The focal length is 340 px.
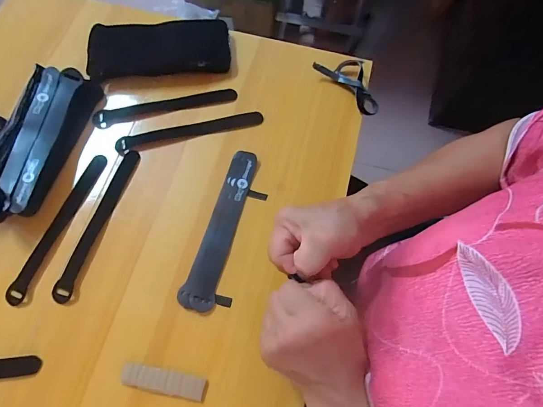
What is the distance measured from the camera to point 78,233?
400 mm

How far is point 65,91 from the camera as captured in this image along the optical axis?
16.43 inches

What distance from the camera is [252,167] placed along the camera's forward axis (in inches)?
16.79

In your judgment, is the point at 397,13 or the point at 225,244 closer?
the point at 225,244

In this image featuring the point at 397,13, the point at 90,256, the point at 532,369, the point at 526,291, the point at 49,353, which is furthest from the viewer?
the point at 397,13

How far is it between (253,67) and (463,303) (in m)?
0.39

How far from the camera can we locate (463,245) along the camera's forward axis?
0.818ft

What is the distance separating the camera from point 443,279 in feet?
0.82

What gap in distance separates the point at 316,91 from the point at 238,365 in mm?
374

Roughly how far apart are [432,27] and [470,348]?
1.16 metres

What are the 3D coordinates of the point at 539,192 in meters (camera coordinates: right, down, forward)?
(0.182, -0.007, 0.242)

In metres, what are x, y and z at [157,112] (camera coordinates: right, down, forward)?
(-0.157, -0.125, 0.452)

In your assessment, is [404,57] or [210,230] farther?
[404,57]

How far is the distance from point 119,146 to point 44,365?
26.4 cm

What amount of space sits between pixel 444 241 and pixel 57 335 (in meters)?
0.39

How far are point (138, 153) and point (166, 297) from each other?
0.19 metres

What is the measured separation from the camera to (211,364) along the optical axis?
0.35 metres

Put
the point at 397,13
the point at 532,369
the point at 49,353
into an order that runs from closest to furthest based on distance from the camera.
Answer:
the point at 532,369 → the point at 49,353 → the point at 397,13

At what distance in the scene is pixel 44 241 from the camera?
0.39m

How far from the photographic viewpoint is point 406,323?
0.26 metres

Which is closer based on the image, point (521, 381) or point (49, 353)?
point (521, 381)

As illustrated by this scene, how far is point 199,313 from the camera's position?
1.194 feet

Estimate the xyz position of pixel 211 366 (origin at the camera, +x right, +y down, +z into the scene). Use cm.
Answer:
(-6.4, 17.1, 34.9)
